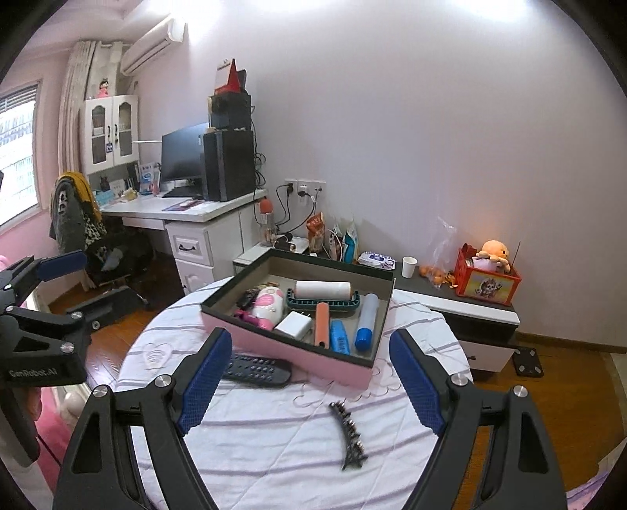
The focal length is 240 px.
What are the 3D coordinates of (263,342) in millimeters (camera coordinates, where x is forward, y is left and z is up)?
(323, 64, -104)

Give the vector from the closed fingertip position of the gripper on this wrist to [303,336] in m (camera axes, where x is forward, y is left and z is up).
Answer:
(0.239, 0.010, -0.070)

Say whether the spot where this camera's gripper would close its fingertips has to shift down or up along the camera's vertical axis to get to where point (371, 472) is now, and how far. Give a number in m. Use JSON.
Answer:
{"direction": "down", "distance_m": 0.179}

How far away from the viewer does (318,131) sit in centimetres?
110.7

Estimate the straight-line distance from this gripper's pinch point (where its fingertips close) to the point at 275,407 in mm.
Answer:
197

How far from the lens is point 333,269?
0.493 m

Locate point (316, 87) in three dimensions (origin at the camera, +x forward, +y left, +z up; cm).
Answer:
(99.0, -4.0, 93.3)

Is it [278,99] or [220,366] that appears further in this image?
[278,99]

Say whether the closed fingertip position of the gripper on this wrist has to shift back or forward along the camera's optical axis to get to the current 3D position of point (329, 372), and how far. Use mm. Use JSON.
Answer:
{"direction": "forward", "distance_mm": 167}

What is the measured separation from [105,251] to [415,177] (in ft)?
6.226

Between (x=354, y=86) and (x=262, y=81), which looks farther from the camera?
(x=262, y=81)

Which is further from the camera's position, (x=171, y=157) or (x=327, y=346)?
(x=171, y=157)

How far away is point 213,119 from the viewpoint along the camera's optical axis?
0.980 meters

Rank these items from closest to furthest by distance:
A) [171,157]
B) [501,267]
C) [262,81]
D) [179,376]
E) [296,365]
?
1. [179,376]
2. [296,365]
3. [501,267]
4. [262,81]
5. [171,157]

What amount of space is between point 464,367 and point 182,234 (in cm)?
116.9

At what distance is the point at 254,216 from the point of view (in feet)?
4.277

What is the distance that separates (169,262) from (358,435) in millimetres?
2320

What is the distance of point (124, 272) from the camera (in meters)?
1.294

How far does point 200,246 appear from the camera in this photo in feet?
3.382

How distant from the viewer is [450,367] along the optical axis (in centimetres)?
30.1

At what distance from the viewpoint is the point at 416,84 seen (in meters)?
0.805

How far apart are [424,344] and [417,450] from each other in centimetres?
18.5

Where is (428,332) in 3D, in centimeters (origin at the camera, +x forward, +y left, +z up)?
(37.2, -20.6, -11.0)

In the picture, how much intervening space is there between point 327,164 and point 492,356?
129.3 centimetres

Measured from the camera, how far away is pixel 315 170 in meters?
1.216

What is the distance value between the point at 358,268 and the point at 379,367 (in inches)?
8.28

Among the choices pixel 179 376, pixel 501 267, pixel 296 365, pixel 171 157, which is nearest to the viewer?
pixel 179 376
